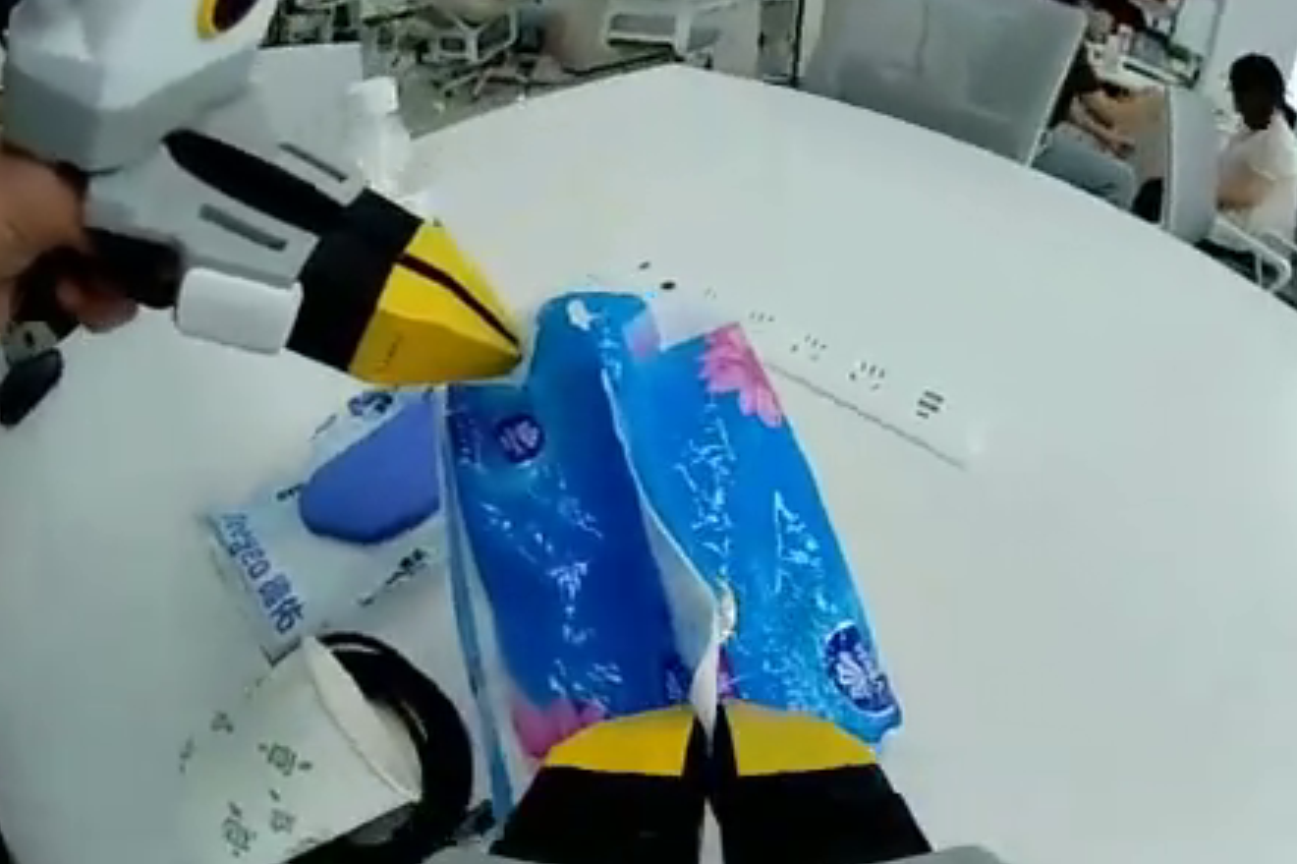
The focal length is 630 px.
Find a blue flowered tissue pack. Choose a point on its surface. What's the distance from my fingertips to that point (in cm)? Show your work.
Where the fingertips would meet: pixel (753, 678), depth ~ 12.8 cm
Blue flowered tissue pack: pixel (641, 532), depth ~ 13.9 cm
Ahead = object depth - fingertip depth = 13.9 - 12.8 = 1.1 cm
Right of the fingertips ~ -2.5 cm
Down from the fingertips ~ -3.1 cm
Straight-line distance = sqrt(ahead**2 + right**2 + down**2) = sqrt(1.1**2 + (-2.5)**2 + (-3.1)**2) = 4.1 cm
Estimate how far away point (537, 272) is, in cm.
46.4
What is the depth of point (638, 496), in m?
0.141
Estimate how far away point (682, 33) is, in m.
2.610
